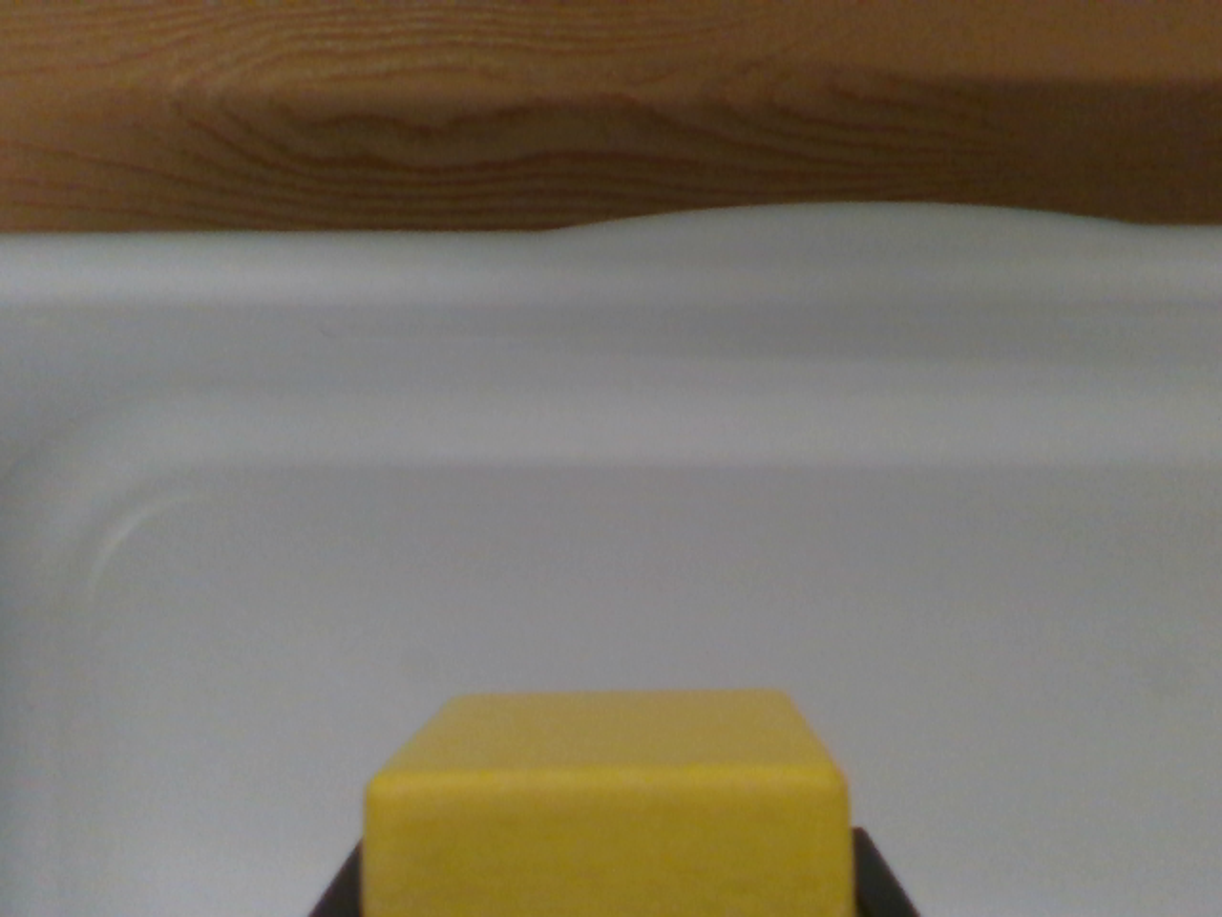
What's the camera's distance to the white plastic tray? 0.379 meters
